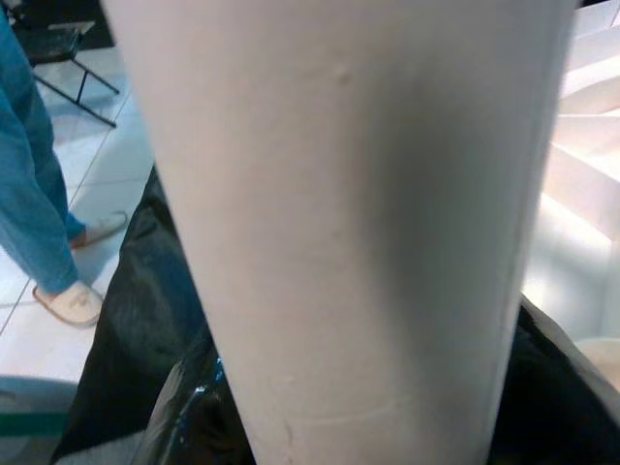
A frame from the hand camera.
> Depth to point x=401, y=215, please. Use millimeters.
~46 mm
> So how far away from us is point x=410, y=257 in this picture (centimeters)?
~4.8 cm
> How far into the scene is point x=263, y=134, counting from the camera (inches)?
~1.8 in
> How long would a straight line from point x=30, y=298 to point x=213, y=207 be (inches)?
~47.7 in
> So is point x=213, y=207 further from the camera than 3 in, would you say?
no
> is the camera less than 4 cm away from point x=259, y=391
no
